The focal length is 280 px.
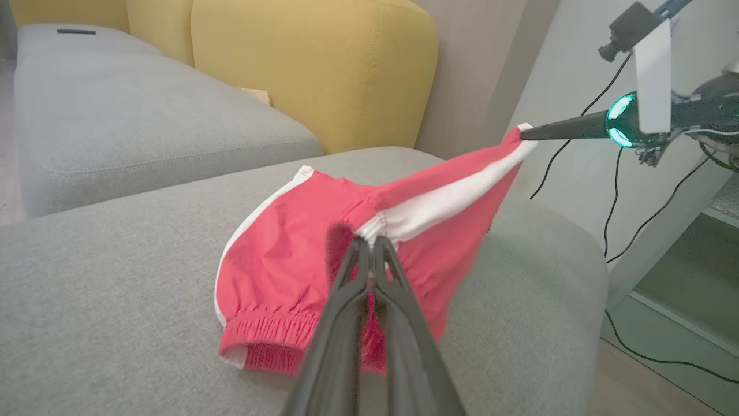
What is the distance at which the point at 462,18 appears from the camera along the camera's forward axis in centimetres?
75.8

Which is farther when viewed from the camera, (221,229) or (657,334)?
(657,334)

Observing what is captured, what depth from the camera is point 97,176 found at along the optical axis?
0.43 m

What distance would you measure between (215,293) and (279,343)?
74 mm

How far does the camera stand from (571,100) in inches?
33.14

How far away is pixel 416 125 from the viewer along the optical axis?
0.88m

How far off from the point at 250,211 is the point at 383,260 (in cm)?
26.4

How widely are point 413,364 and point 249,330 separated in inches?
5.14

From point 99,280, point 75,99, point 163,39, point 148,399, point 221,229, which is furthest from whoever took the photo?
point 163,39

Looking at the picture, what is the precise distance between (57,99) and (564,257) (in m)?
1.01

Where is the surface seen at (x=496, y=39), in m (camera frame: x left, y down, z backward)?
(-0.331, -0.473, -0.720)

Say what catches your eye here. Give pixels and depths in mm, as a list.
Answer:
- elastic waistband (271, 335): 159 mm

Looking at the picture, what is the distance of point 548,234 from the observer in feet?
1.46

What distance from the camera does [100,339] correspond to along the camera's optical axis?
17.4 centimetres

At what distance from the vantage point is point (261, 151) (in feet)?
2.02

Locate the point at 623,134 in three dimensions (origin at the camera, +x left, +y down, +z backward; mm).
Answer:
(-230, -77, -245)

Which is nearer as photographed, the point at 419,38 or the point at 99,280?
the point at 99,280

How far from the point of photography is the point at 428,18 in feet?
2.38
